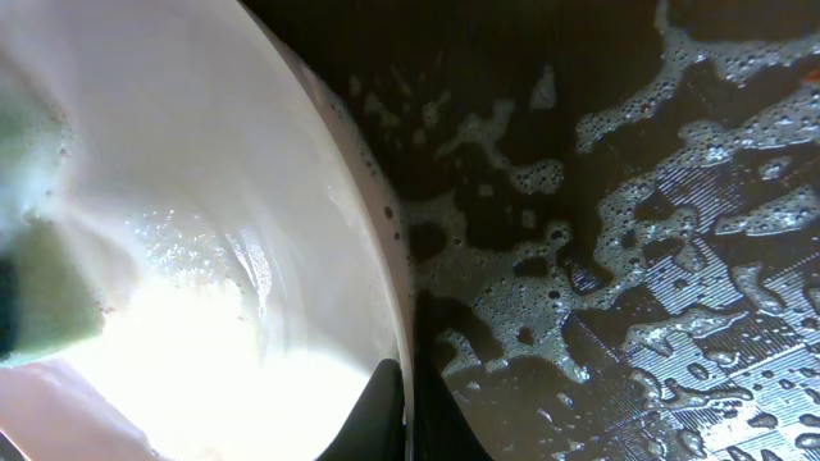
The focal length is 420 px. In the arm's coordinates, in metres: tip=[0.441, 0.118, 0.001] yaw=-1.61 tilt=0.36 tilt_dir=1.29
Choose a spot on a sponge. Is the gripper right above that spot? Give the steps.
Sponge: at (45, 301)
Spot straight below the gripper: (409, 373)
Offset right in the image ≈ -0.125 m
Offset up in the image ≈ -0.004 m
Image right, in the arm's axes = (cos(yaw), sin(yaw)) = (cos(-1.61), sin(-1.61)) = (-0.039, -0.999)
Image up, in the arm's axes = (-sin(yaw), cos(yaw)) = (0.999, -0.039)
Move = offset right × image right + offset up × image up = -0.125 × (-0.039, -0.999) + (-0.004) × (0.999, -0.039) = (0.001, 0.125) m
Goal = tip + move = (0.441, 0.118) + (0.001, 0.125) = (0.442, 0.243) m
Distance to move = √(0.001² + 0.125²) = 0.125 m
Lined up (within 0.02 m)? 0.125 ≥ 0.02, so no
